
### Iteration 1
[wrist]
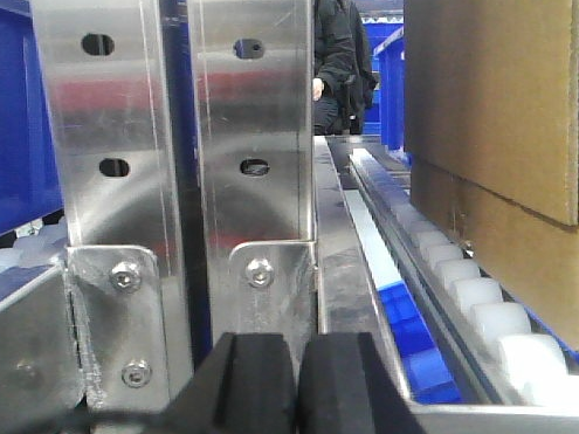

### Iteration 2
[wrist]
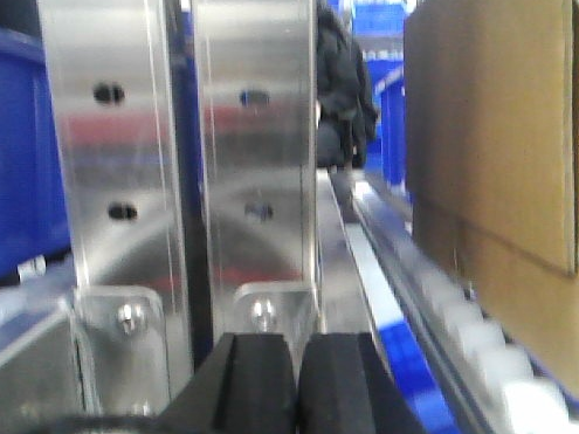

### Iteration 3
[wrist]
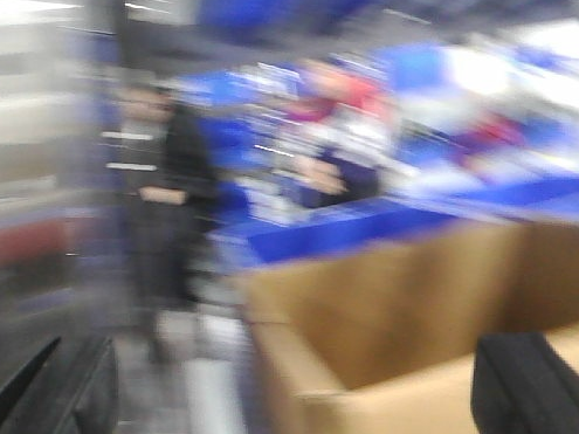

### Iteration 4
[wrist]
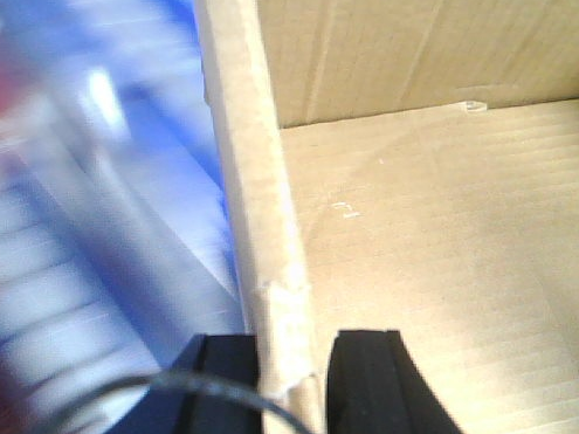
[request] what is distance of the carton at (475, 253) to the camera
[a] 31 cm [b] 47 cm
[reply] a
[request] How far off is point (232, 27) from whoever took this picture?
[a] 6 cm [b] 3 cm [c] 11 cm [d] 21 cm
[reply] c
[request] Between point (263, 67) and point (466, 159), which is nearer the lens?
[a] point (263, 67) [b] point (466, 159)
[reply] a
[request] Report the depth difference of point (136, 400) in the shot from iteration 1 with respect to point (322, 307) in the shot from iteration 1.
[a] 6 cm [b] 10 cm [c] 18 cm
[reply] a
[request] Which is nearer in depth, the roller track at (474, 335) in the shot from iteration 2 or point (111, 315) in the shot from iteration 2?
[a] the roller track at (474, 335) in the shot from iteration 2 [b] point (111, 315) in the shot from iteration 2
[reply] b
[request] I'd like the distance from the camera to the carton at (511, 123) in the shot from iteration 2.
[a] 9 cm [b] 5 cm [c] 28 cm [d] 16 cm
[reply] c
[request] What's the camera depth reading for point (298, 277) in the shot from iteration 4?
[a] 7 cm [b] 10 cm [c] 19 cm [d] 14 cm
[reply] b
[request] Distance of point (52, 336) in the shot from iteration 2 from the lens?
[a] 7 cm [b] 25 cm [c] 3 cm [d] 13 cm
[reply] b
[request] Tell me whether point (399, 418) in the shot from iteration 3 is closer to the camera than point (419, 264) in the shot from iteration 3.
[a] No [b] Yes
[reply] b
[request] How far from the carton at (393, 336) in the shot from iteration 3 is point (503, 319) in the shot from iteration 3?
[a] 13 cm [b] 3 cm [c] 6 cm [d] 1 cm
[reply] a
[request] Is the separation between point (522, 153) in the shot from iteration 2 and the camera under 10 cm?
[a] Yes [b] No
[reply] b
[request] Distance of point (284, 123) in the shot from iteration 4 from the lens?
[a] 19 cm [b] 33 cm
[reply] b
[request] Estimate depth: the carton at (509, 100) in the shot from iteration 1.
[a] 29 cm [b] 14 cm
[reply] a
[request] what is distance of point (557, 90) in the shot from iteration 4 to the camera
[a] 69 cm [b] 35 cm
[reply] b
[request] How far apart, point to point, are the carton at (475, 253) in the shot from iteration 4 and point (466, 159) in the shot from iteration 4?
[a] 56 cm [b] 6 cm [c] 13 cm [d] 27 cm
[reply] b
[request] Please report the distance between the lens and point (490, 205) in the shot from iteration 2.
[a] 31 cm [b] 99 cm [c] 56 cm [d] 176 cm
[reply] a
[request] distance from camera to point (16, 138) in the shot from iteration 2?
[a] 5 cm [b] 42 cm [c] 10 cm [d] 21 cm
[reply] b
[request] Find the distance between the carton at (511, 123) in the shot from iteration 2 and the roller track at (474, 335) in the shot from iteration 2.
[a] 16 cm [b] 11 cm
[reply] b
